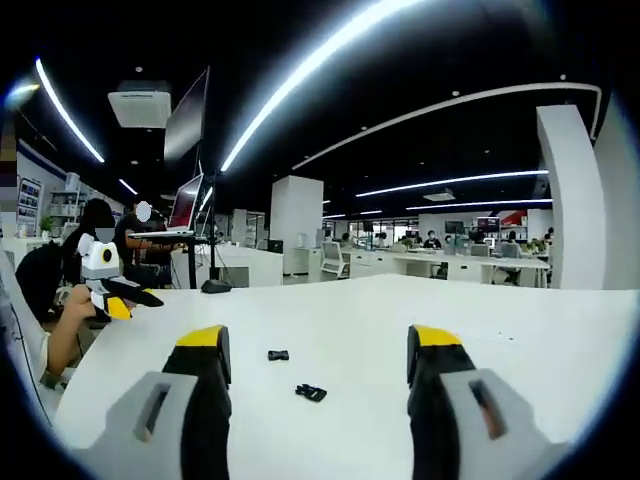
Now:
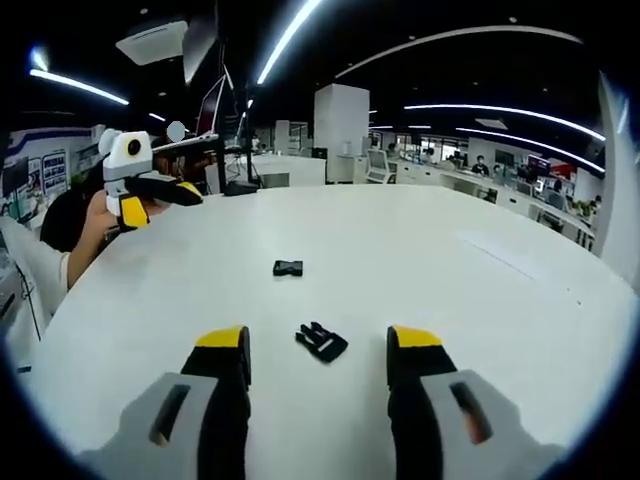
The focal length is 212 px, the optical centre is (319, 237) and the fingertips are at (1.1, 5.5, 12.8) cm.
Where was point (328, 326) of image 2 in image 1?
[314, 385]
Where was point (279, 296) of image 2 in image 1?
[274, 374]
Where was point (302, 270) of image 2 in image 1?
[288, 356]
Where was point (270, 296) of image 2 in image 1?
[266, 374]
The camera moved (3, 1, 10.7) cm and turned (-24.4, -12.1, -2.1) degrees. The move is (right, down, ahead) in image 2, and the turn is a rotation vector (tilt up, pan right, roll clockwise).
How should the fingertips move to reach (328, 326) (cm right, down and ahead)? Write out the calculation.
Same point in image 1: (314, 385)
Lens distortion: too large to triangulate
Estimated depth ~ 13.9 cm
Right of the camera ~ 0.7 cm
Down from the camera ~ 6.2 cm
From the fingertips = (right, down, depth) - fingertips = (0.7, 6.2, 13.9) - (1.1, 5.5, 12.8) = (-0.4, 0.7, 1.1) cm
Between the fingers? maybe
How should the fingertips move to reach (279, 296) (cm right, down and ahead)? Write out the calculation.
Same point in image 1: (274, 374)
Lens distortion: too large to triangulate
Estimated depth ~ 16.8 cm
Right of the camera ~ -3.3 cm
Down from the camera ~ 4.9 cm
From the fingertips = (right, down, depth) - fingertips = (-3.3, 4.9, 16.8) - (1.1, 5.5, 12.8) = (-4.4, -0.6, 4.0) cm
Between the fingers? no
